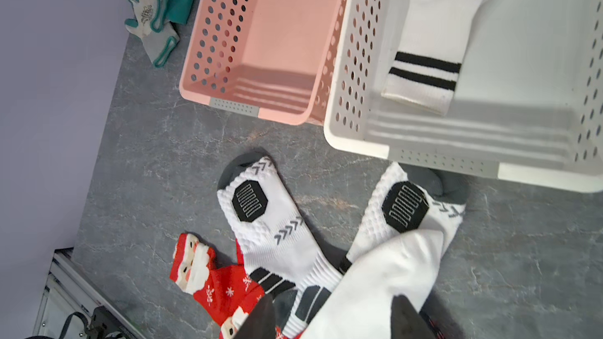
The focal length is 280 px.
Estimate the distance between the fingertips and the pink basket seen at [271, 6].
~41.9 cm.
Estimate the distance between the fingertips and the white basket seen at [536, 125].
~25.8 cm.
